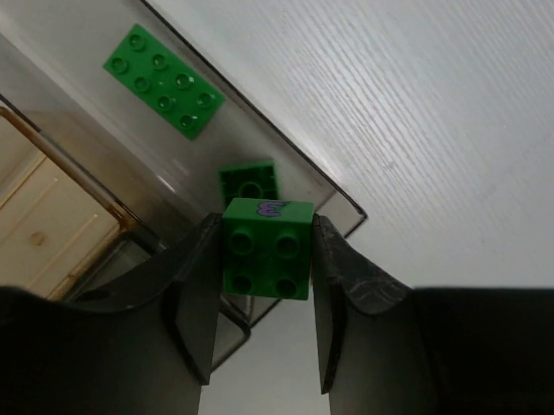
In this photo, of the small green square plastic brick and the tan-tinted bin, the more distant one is the tan-tinted bin.
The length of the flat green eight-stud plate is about 6.5cm.
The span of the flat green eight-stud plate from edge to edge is 3.1cm.
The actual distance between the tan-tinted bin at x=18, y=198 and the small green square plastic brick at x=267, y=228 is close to 19.1cm.
